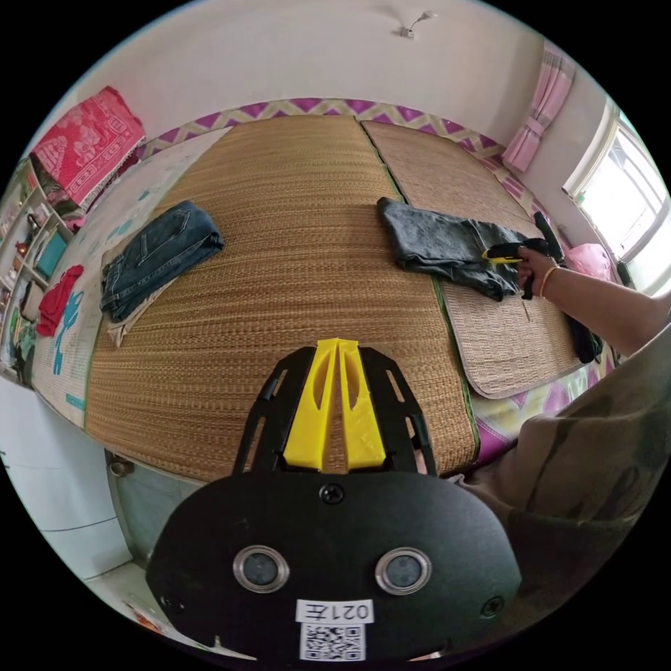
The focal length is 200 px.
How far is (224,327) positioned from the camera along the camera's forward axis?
0.48m

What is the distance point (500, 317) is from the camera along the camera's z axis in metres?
0.56

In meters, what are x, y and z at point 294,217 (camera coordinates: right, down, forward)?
(-0.144, -0.411, 0.629)

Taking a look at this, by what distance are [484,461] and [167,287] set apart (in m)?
1.09

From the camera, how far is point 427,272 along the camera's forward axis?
0.58m

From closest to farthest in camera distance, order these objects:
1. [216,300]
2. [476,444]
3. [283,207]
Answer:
[476,444], [216,300], [283,207]

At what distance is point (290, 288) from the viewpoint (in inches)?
20.66

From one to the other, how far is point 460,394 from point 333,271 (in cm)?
47.5

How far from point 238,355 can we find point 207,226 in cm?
42.4

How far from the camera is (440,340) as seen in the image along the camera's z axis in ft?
1.66

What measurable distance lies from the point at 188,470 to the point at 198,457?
0.05 m

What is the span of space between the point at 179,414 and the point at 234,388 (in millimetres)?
176

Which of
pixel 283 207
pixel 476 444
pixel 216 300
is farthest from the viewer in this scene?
pixel 283 207

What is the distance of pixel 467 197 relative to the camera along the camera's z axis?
861 millimetres

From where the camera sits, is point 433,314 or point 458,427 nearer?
point 458,427

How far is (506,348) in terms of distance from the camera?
522 mm

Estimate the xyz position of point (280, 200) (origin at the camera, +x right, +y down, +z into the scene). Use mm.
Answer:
(-214, -521, 668)

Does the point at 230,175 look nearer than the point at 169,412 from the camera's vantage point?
No

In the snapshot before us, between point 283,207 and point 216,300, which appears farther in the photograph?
point 283,207

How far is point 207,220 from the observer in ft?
1.70

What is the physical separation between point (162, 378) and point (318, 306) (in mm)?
474

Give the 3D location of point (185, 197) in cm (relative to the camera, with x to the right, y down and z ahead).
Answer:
(-74.0, -68.3, 69.1)

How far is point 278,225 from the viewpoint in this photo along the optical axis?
2.009 ft
